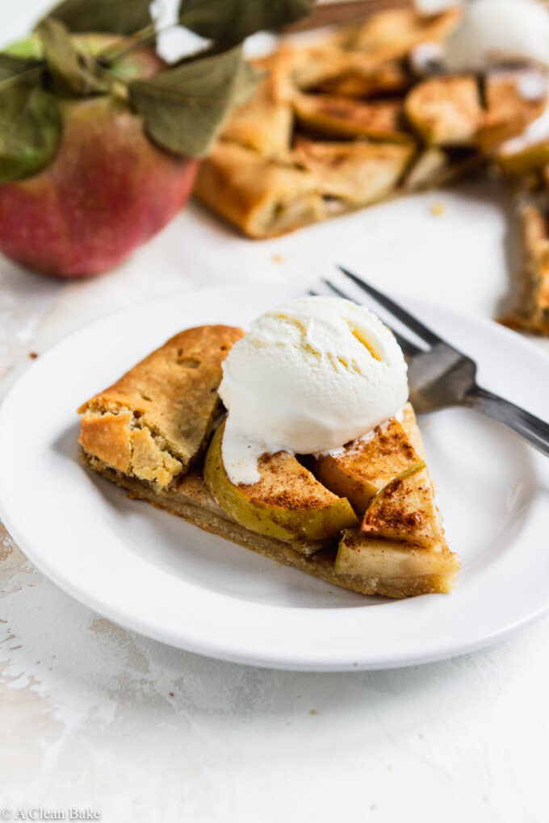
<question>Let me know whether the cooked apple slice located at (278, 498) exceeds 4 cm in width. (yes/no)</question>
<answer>no</answer>
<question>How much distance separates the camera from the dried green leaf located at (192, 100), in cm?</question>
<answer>Around 48.8 cm.</answer>
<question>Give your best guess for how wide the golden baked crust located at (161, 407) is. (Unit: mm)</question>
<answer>Probably around 32 mm.</answer>
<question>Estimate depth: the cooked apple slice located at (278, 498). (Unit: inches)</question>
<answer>It's roughly 14.2 in from the lens.</answer>
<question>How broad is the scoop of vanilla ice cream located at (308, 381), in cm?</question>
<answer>Looks like 5.7 cm.</answer>
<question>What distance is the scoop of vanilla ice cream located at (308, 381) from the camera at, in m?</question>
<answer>The camera is 0.373 m from the scoop of vanilla ice cream located at (308, 381).</answer>
